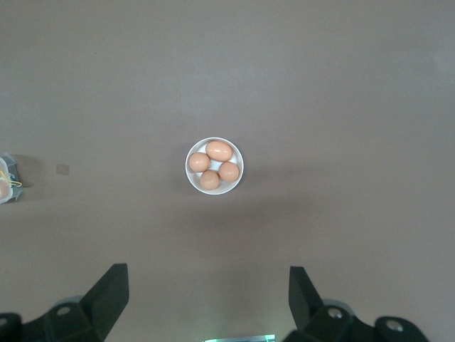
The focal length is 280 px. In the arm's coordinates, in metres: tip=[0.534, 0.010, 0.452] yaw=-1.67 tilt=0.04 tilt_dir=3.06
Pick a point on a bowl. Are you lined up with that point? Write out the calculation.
Bowl: pixel (225, 187)
Spot straight below the gripper: (221, 170)
Error right in the picture ≈ 0.006 m
Error up in the picture ≈ -0.036 m
Picture right, in the arm's axes = (cos(yaw), sin(yaw)) = (cos(-1.67), sin(-1.67)) = (-0.099, -0.995)
Picture up, in the arm's axes = (-sin(yaw), cos(yaw)) = (0.995, -0.099)
Move = error right × picture right + error up × picture up = 0.006 × (-0.099, -0.995) + (-0.036) × (0.995, -0.099) = (-0.036, -0.002) m
New position = tip + move = (0.534, 0.010) + (-0.036, -0.002) = (0.498, 0.008) m
Length of the move = √((-0.036)² + (-0.002)²) = 0.036 m
Lined up (within 0.02 m)? 0.036 ≥ 0.02, so no
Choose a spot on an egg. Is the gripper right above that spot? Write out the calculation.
Egg: pixel (218, 149)
Spot straight below the gripper: (221, 170)
Error right in the picture ≈ -0.006 m
Error up in the picture ≈ 0.043 m
Picture right, in the arm's axes = (cos(yaw), sin(yaw)) = (cos(-1.67), sin(-1.67)) = (-0.099, -0.995)
Picture up, in the arm's axes = (-sin(yaw), cos(yaw)) = (0.995, -0.099)
Move = error right × picture right + error up × picture up = -0.006 × (-0.099, -0.995) + 0.043 × (0.995, -0.099) = (0.043, 0.002) m
New position = tip + move = (0.534, 0.010) + (0.043, 0.002) = (0.577, 0.012) m
Length of the move = √(0.043² + 0.002²) = 0.043 m
Lined up (within 0.02 m)? 0.043 ≥ 0.02, so no
